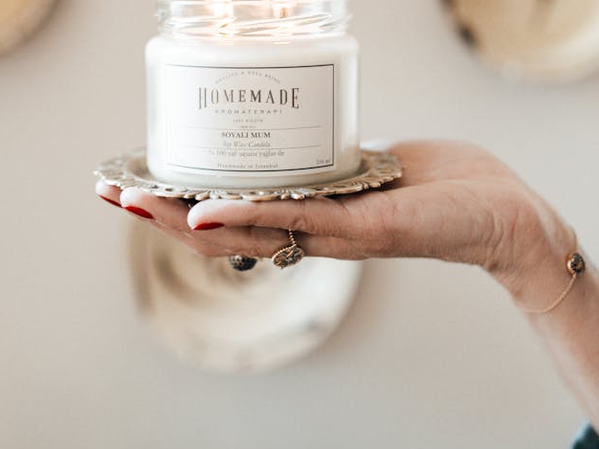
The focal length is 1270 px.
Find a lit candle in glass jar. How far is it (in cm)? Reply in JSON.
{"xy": [254, 89], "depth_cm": 54.2}
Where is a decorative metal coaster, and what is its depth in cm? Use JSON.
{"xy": [145, 182], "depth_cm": 56.3}
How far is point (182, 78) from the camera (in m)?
0.552
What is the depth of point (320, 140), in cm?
55.4
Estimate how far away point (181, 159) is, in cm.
55.7
